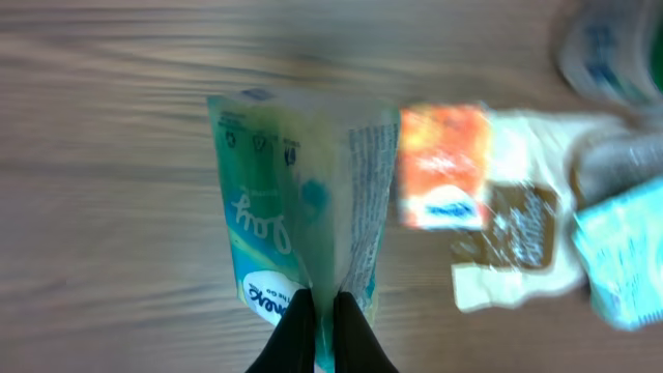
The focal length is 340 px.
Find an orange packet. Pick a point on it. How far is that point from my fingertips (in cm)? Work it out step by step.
Where the fingertips would meet: at (327, 308), depth ~ 9.5 cm
Orange packet: at (445, 131), depth ~ 21.0 cm
Forward = object depth - fingertip depth = 21.0 - 9.5 = 11.5 cm
Right of the fingertips ~ 7.4 cm
Down from the fingertips ~ -6.9 cm
Total distance = sqrt(forward**2 + right**2 + down**2) = sqrt(11.5**2 + 7.4**2 + (-6.9)**2) = 15.3 cm
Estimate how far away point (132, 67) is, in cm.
19.8
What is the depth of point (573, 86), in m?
0.21
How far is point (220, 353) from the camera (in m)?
0.28
